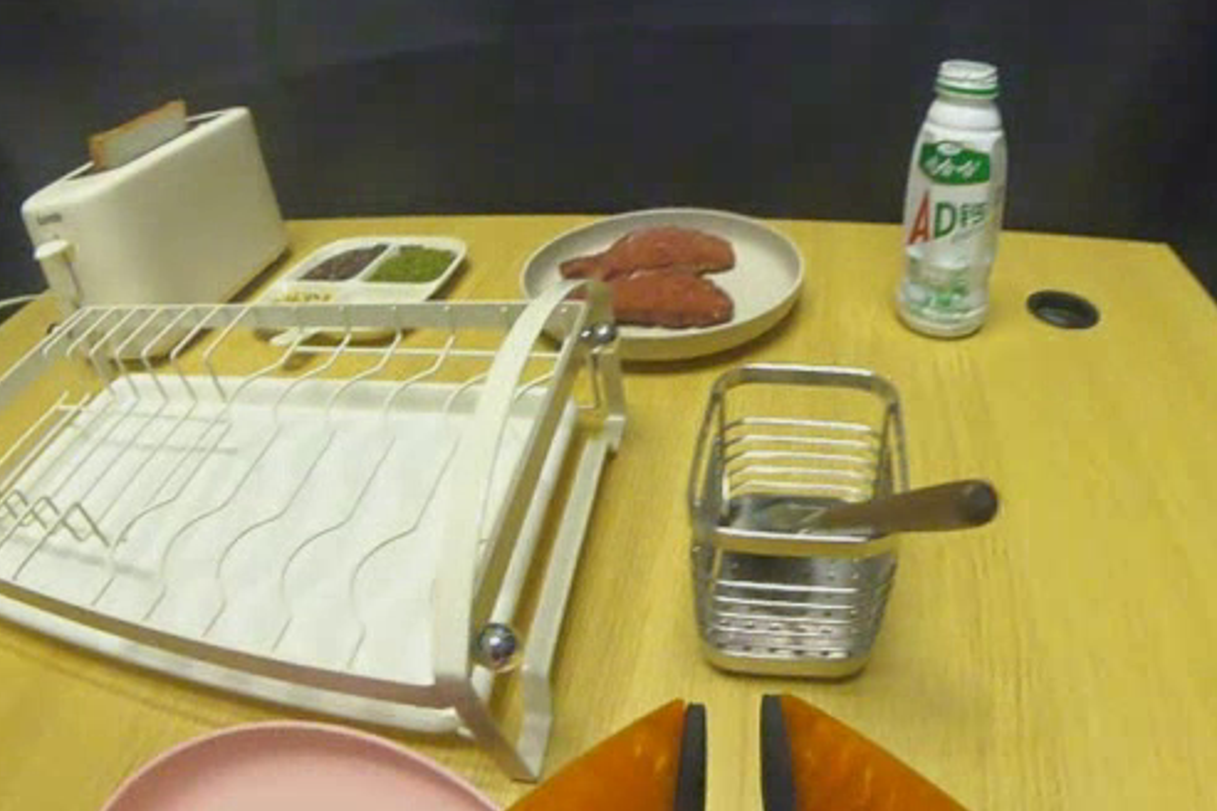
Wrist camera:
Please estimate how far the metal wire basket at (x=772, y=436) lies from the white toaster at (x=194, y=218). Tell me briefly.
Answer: Somewhere around 0.488 m.
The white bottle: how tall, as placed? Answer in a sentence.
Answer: It's 0.187 m tall.
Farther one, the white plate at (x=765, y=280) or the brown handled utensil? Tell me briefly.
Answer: Looks like the white plate.
